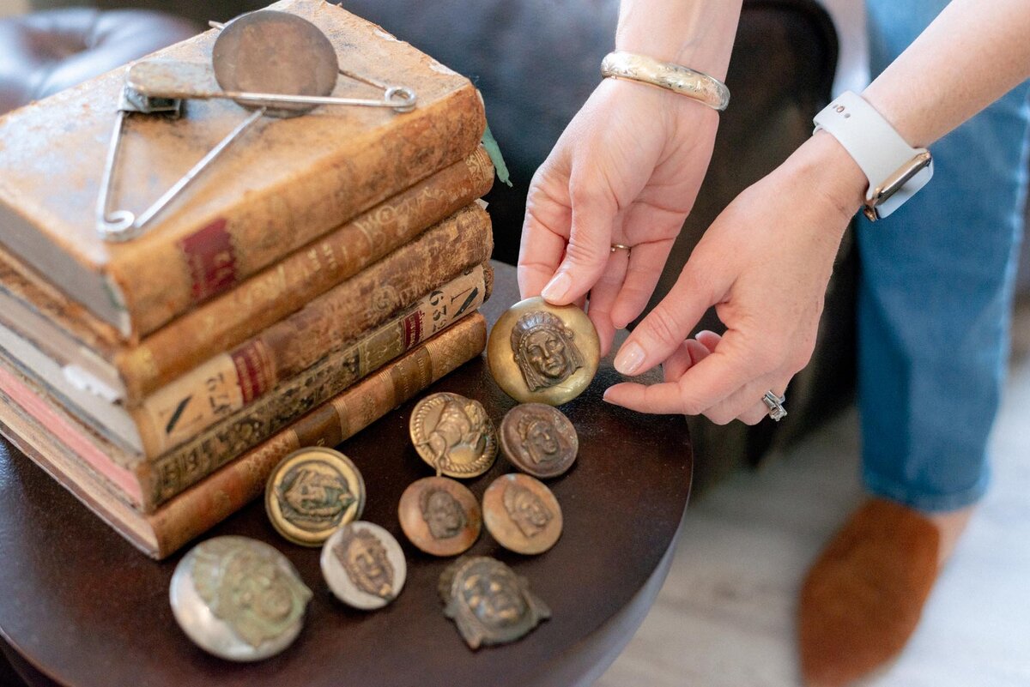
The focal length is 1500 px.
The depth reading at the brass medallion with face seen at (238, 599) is 58.8 centimeters.
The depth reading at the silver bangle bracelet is 72.4 centimeters.
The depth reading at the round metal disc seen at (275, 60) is 63.6 centimeters.
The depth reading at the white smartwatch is 70.6 centimeters.
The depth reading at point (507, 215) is 94.3 centimeters.
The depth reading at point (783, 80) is 87.8 centimeters.
